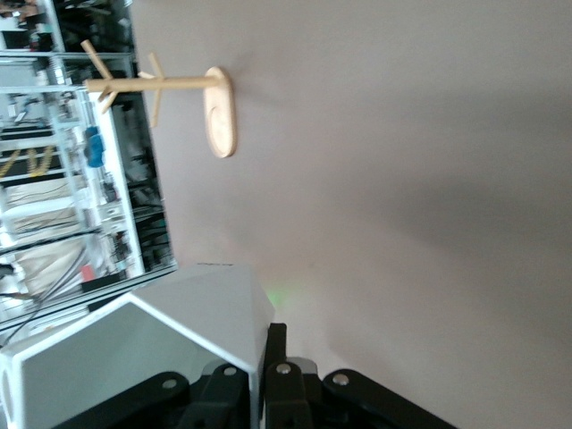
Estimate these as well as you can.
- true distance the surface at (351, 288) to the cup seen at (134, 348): 0.500 m
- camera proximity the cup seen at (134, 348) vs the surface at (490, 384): the cup seen at (134, 348)
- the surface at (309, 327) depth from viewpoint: 0.784 m
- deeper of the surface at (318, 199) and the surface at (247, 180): the surface at (247, 180)
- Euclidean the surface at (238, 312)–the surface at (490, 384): 0.436 m
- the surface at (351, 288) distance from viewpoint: 0.625 m
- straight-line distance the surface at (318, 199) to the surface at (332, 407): 0.547 m
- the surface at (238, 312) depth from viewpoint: 0.154 m
